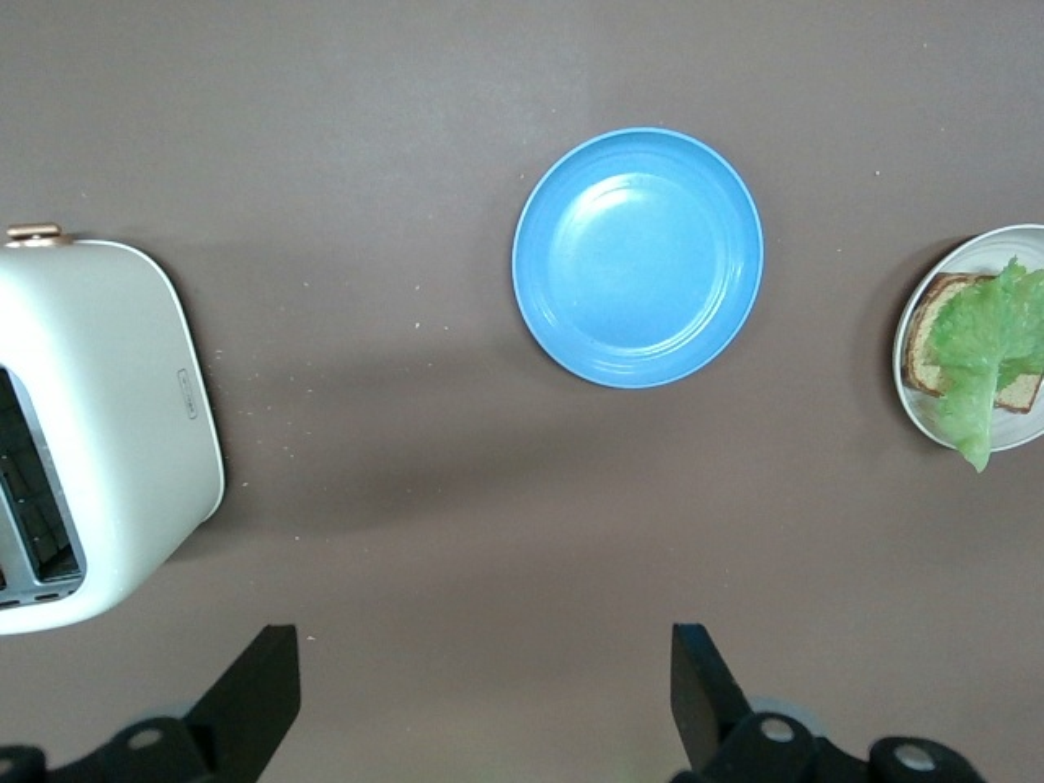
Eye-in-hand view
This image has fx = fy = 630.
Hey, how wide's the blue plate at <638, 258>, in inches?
~7.8 in
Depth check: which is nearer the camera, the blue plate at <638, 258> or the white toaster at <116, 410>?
the white toaster
